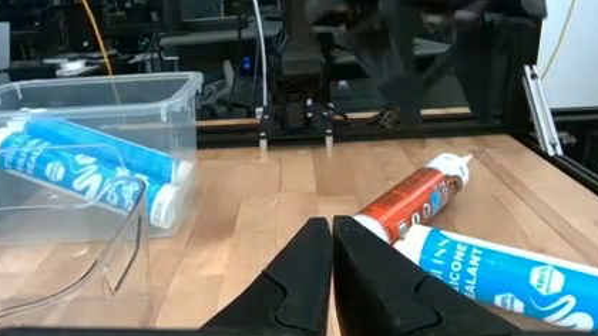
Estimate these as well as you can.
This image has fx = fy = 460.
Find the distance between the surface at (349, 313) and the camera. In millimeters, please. From the lens, the surface at (349, 313) is about 88 millimeters away.
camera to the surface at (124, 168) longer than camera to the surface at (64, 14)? no
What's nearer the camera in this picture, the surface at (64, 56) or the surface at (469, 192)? Between the surface at (64, 56) and the surface at (469, 192), the lens is nearest to the surface at (469, 192).
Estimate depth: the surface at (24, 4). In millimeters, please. The surface at (24, 4) appears at a camera distance of 2884 millimeters.
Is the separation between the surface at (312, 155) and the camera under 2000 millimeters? yes
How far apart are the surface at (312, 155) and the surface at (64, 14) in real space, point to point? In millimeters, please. distance from the surface at (312, 155) to the surface at (64, 14) is roughly 2667 millimeters
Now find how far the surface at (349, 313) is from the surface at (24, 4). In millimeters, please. The segment joining the surface at (24, 4) and the surface at (349, 313) has a length of 3482 millimeters.
